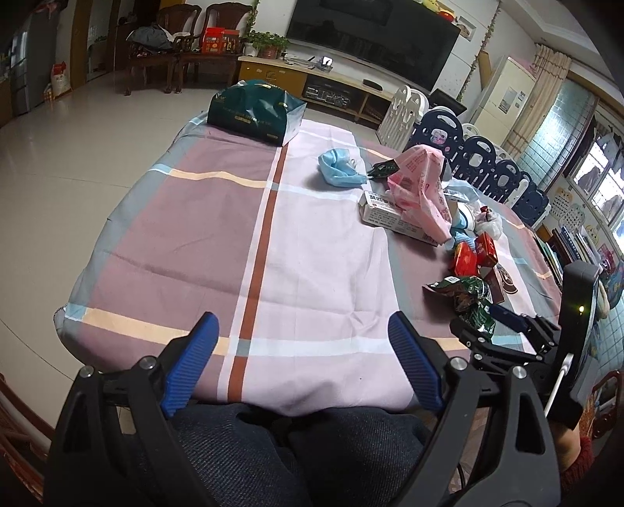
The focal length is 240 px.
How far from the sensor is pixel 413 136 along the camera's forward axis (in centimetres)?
133.5

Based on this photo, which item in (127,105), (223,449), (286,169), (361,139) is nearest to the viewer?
(223,449)

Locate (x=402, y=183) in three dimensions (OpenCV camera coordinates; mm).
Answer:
(135, -90, 294)

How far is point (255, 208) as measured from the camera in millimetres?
265

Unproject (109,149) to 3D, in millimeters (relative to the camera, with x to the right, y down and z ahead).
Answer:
(-1212, -634, 1035)

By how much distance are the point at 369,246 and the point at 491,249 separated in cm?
18.3

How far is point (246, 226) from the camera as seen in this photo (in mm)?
245

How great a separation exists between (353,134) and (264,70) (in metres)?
1.82

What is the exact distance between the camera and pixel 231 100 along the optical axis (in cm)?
34.3

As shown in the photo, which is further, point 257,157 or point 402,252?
point 257,157

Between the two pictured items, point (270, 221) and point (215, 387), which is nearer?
point (215, 387)

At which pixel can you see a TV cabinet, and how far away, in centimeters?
(304, 78), 173.8 centimeters

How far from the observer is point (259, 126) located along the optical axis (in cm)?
35.7

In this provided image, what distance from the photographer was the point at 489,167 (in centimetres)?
133.8

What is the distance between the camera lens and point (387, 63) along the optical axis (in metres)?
1.82

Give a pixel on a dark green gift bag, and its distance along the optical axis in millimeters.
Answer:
[254, 109], 345 millimeters

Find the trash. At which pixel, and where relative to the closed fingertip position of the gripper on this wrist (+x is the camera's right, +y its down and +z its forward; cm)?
[463, 288], offset (18.6, 0.9, 9.7)

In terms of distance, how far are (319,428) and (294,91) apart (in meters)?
2.33

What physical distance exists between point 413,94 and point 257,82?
1581 mm

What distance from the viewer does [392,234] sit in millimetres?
306
